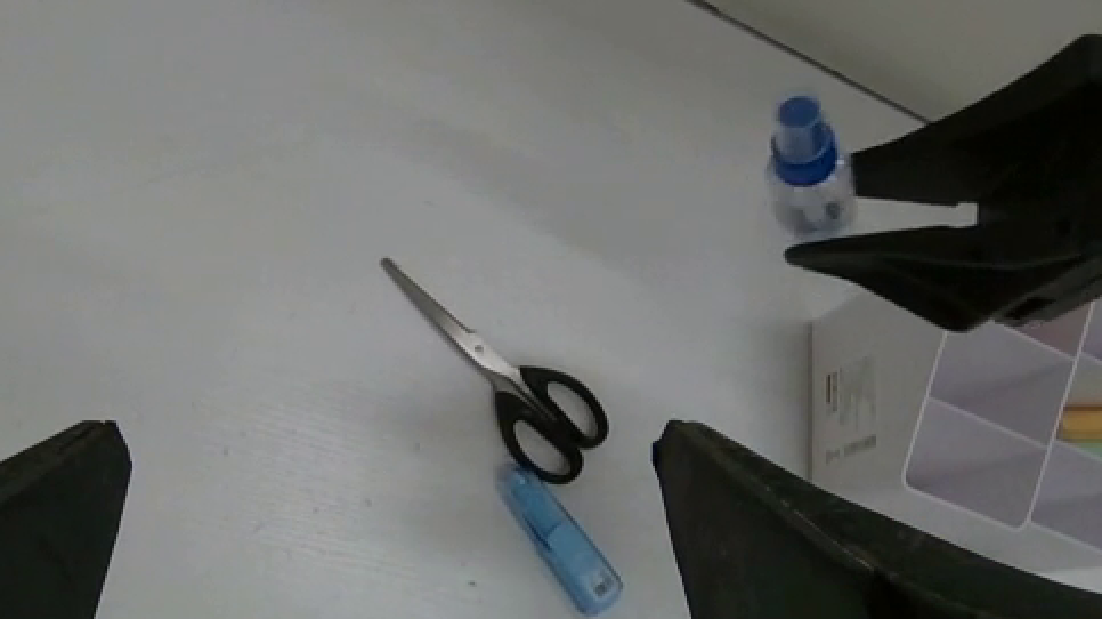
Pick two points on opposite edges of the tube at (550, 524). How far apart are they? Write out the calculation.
Physical size: about 9.0 cm
Opposite edges: (507, 461), (607, 608)
Size in pixels = sqrt((607 - 507)^2 + (608 - 461)^2) = 178 px
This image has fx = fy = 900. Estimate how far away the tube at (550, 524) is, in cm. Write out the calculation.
Distance from the camera = focal length * physical size / size in pixels = 900 * 9.0 / 178 = 45.5 cm
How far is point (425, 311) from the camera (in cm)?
48.9
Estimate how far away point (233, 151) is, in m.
0.481
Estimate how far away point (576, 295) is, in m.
0.537
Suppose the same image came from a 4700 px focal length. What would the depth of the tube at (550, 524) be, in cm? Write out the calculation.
Distance from the camera = focal length * physical size / size in pixels = 4700 * 9.0 / 178 = 237.6 cm
